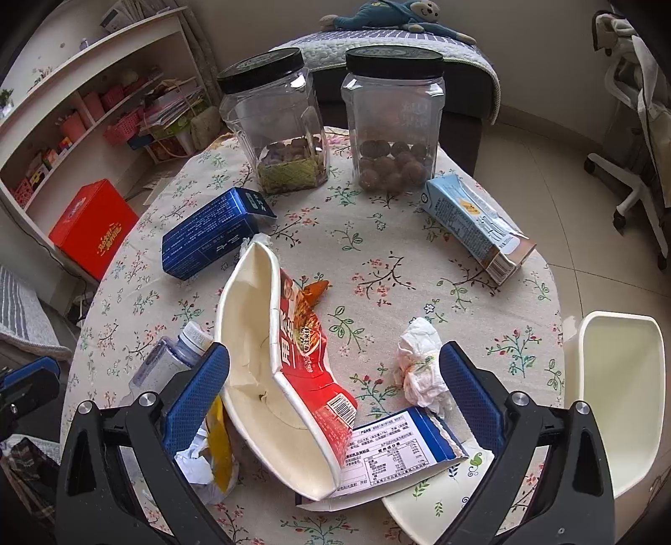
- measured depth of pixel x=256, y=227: 27 cm
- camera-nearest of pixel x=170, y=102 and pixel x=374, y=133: Pixel x=374, y=133
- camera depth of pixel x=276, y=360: 11 cm
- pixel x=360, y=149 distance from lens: 25 cm
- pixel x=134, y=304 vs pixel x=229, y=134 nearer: Pixel x=134, y=304
